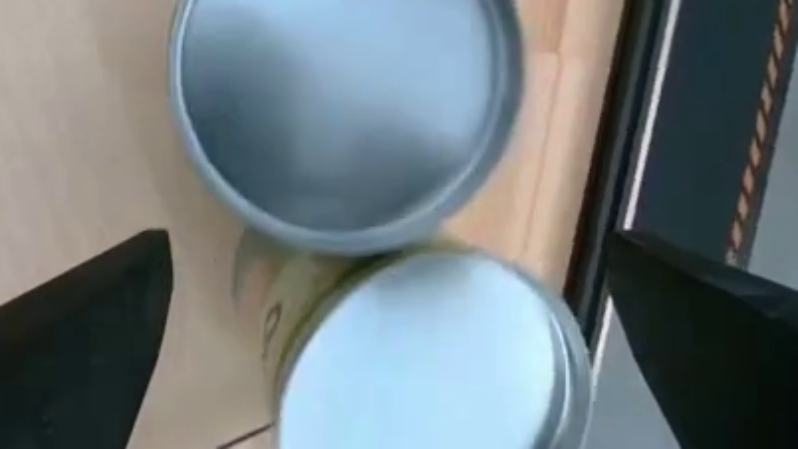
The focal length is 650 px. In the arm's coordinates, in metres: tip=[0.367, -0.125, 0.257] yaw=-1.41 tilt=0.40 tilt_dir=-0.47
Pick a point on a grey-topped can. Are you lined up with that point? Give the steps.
Grey-topped can: pixel (346, 82)
Where the gripper would land: (372, 234)
Gap right in the image ≈ -0.005 m
Gap up in the image ≈ 0.029 m
Image right, in the arm's axes = (cos(yaw), sin(yaw)) = (cos(-1.41), sin(-1.41)) = (0.160, -0.987)
Image up, in the arm's axes = (-sin(yaw), cos(yaw)) = (0.987, 0.160)
Move = gap right × image right + gap up × image up = -0.005 × (0.160, -0.987) + 0.029 × (0.987, 0.160) = (0.028, 0.010) m
Target = tip + move = (0.367, -0.125) + (0.028, 0.010) = (0.395, -0.115) m
Distance to move = √(0.028² + 0.010²) = 0.030 m
Lined up (within 0.02 m)? 0.030 ≥ 0.02, so no
